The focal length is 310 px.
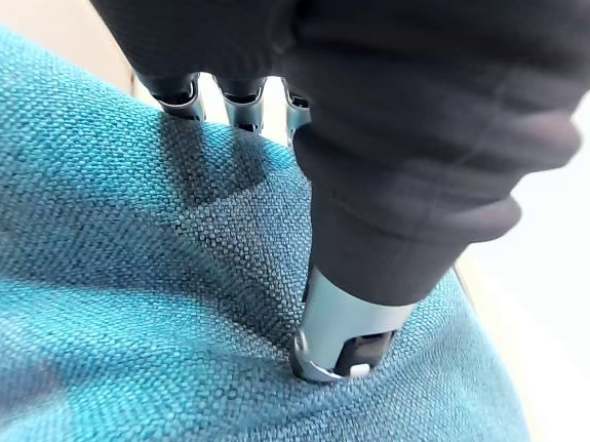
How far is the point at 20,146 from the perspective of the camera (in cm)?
10.3

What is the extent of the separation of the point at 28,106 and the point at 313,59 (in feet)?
0.338

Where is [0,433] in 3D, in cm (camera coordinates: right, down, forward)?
(-8.6, 6.2, 9.3)

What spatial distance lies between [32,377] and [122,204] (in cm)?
5.7

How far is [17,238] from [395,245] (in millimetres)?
114

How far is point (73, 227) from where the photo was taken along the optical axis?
10.1cm

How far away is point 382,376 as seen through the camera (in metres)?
0.100

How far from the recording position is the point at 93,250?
10.0 centimetres

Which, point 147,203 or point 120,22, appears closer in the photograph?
point 120,22

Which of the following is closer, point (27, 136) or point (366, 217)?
point (366, 217)

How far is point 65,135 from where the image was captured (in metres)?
0.103

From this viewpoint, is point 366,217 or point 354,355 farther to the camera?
point 354,355

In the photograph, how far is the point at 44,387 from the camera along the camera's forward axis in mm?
95

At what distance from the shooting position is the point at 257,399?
3.60 inches

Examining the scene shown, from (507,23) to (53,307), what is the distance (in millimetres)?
131

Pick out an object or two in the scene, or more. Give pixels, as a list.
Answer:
- blue woven cushion (100, 304)

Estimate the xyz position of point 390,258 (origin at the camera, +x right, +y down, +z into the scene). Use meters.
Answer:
(0.020, 0.008, 0.064)

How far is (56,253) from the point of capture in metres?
0.102
